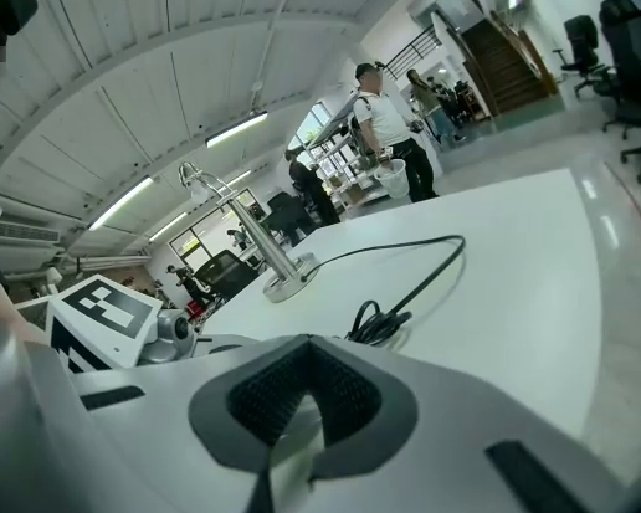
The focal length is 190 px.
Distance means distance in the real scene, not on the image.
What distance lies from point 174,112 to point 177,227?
131.53 inches

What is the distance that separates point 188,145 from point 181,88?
1146 mm

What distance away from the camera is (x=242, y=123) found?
94.15 inches

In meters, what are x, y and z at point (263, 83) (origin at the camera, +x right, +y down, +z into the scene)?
(-0.869, -2.765, 2.232)

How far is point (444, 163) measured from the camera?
9.400 feet

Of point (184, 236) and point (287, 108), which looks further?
point (184, 236)

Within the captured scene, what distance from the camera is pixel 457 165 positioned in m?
2.451

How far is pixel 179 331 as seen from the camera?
12.0cm

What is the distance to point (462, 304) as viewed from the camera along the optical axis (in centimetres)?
14.2

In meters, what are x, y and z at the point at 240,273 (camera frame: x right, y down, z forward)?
(-0.750, 0.170, 1.668)

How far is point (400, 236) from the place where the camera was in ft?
1.014

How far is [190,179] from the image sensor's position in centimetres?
39.6

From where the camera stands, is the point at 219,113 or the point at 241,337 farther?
the point at 219,113

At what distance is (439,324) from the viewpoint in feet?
0.471

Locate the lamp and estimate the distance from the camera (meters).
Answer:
(281, 278), 0.417 meters

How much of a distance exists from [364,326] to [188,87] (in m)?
2.871

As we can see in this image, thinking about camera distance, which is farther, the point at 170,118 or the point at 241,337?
the point at 170,118

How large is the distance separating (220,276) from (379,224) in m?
1.604
